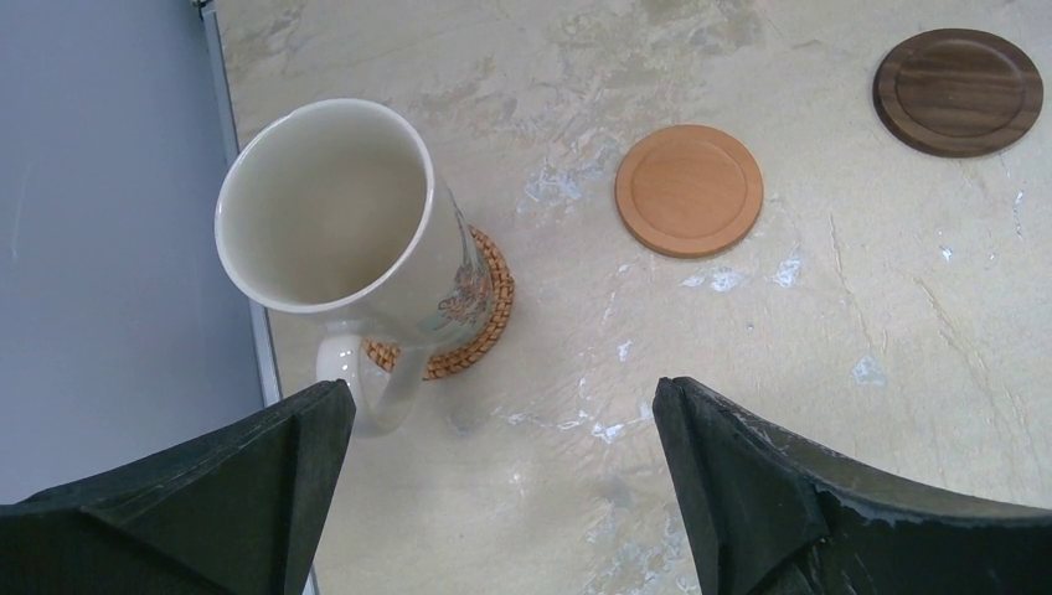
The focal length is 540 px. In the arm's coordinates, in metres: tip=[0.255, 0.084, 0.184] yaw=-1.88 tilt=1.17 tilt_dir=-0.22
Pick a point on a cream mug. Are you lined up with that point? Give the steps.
Cream mug: pixel (345, 244)
Spot straight below the gripper: (576, 441)
Offset right in the image ≈ -0.114 m
Offset up in the image ≈ 0.098 m
Image right, in the arm's axes = (cos(yaw), sin(yaw)) = (cos(-1.88), sin(-1.88)) = (-0.304, -0.953)
Image up, in the arm's axes = (-sin(yaw), cos(yaw)) = (0.953, -0.304)
Move = offset right · image right + offset up · image up = -0.114 · (-0.304, -0.953) + 0.098 · (0.953, -0.304) = (0.128, 0.079) m
Target = tip + move = (0.255, 0.084) + (0.128, 0.079) = (0.383, 0.163) m
Distance to move = √(0.128² + 0.079²) = 0.150 m
Lined up (within 0.02 m)? 0.150 ≥ 0.02, so no
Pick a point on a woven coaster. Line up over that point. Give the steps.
Woven coaster: pixel (450, 362)
Spot straight below the gripper: (576, 441)
Offset right in the image ≈ -0.076 m
Offset up in the image ≈ 0.047 m
Image right, in the arm's axes = (cos(yaw), sin(yaw)) = (cos(-1.88), sin(-1.88)) = (-0.304, -0.953)
Image up, in the arm's axes = (-sin(yaw), cos(yaw)) = (0.953, -0.304)
Move = offset right · image right + offset up · image up = -0.076 · (-0.304, -0.953) + 0.047 · (0.953, -0.304) = (0.068, 0.058) m
Target = tip + move = (0.255, 0.084) + (0.068, 0.058) = (0.323, 0.142) m
Distance to move = √(0.068² + 0.058²) = 0.089 m
Lined up to begin with (within 0.02 m)? 0.089 ≥ 0.02, so no
